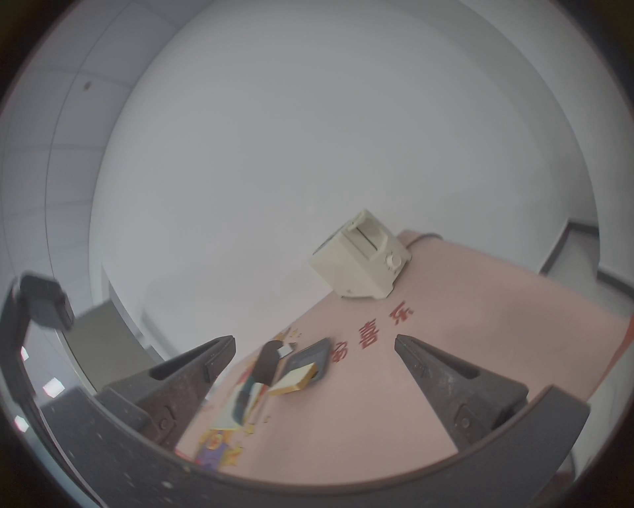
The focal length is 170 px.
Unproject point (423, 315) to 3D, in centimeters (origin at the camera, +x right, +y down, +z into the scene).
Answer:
(14.7, 8.5, 20.6)

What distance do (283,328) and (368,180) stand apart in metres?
0.69

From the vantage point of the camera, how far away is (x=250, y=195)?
1.985 feet

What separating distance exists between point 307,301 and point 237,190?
1.691 feet

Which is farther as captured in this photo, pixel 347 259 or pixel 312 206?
pixel 312 206

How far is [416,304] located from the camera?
0.24m

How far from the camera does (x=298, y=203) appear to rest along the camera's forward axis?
1.912 ft

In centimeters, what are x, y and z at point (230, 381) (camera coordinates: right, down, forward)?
(-40.4, 59.9, 63.7)

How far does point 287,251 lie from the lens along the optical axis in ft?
2.07

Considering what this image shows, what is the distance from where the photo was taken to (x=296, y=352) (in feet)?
1.42

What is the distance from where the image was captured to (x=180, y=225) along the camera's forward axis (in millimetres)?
687

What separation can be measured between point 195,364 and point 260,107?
30.22 inches

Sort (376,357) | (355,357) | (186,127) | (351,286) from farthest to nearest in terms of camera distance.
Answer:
1. (186,127)
2. (351,286)
3. (355,357)
4. (376,357)

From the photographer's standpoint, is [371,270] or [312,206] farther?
[312,206]

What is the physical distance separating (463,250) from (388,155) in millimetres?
415

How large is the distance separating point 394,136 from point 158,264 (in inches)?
51.09

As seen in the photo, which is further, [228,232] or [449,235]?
[228,232]

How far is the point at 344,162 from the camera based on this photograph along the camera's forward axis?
524 millimetres

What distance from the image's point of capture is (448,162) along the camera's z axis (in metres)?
0.46

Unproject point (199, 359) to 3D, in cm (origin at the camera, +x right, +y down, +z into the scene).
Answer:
(-5.4, 4.9, 6.1)

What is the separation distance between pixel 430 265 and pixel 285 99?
703 millimetres

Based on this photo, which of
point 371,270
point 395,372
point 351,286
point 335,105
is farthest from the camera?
point 335,105

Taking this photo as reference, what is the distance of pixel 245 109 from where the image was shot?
516mm
